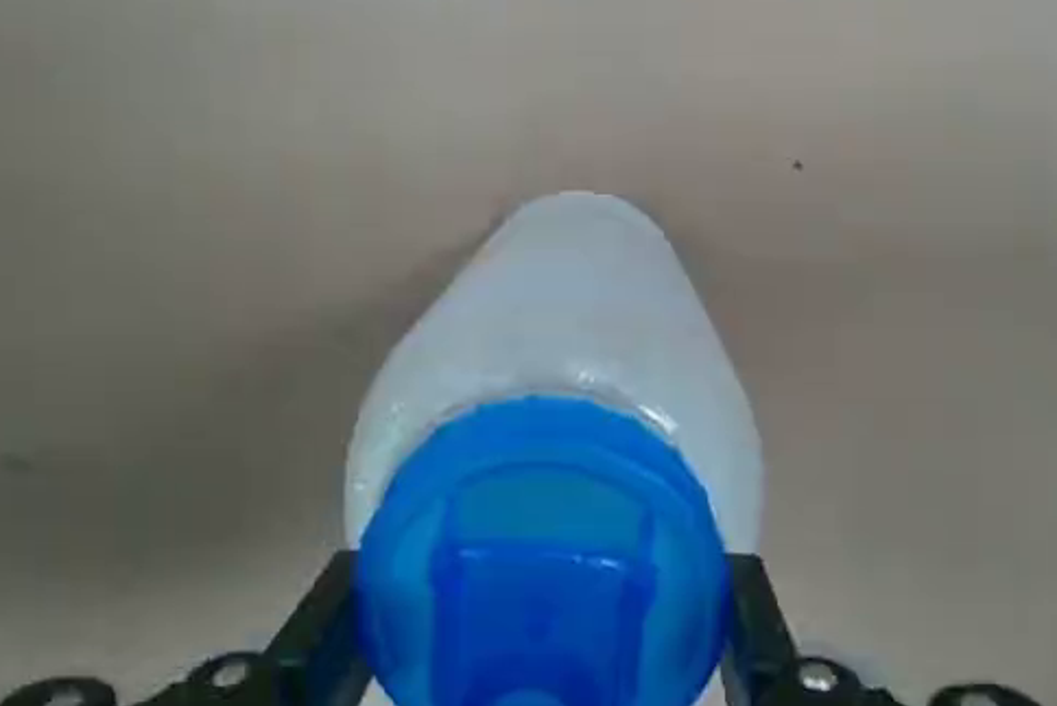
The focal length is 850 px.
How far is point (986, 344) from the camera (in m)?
0.39
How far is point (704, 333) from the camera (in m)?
0.20
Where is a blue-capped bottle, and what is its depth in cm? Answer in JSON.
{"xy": [557, 468], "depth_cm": 13.6}
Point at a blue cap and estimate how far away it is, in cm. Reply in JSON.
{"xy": [542, 578], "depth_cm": 12.6}
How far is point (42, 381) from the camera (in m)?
0.39
